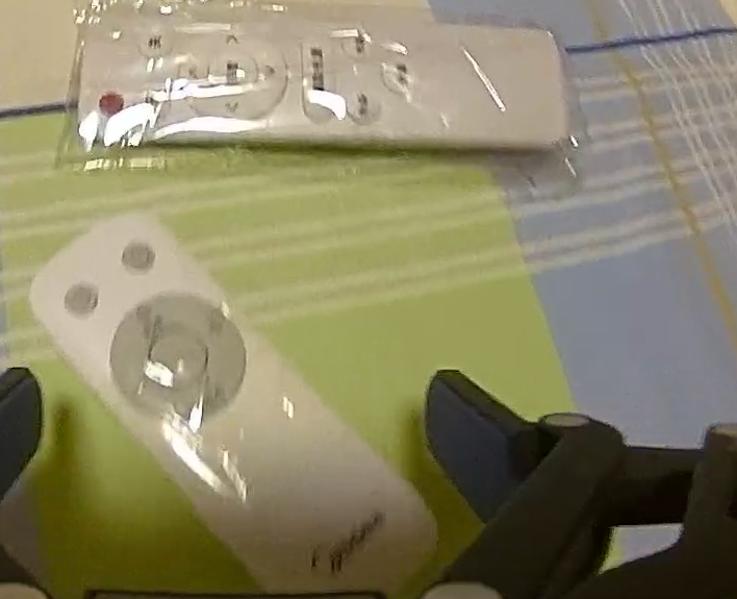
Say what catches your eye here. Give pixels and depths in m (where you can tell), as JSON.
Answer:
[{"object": "small white remote", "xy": [223, 398], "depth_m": 0.179}, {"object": "clear bag", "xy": [321, 84]}]

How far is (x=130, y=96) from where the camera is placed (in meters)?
0.206

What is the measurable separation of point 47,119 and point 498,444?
0.158 m

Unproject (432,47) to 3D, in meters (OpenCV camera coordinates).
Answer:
(0.020, -0.074, 0.222)

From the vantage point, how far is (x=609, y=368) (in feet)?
0.731

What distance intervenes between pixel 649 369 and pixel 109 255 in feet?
0.519

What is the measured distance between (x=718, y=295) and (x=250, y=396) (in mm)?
159

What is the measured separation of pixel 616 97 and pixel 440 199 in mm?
85

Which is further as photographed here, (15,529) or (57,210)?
(57,210)

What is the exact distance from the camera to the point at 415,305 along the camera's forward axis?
215mm

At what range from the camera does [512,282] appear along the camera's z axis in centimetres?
22.4

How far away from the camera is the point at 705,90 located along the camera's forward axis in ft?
0.895

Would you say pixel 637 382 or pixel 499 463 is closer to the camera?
pixel 499 463

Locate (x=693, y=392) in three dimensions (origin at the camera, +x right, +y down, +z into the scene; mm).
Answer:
(102, 31, 227)

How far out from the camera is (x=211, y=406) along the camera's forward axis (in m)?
0.177

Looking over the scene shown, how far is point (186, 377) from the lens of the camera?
17.8 cm

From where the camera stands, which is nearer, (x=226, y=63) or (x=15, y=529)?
(x=15, y=529)

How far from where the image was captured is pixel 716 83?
0.906 feet
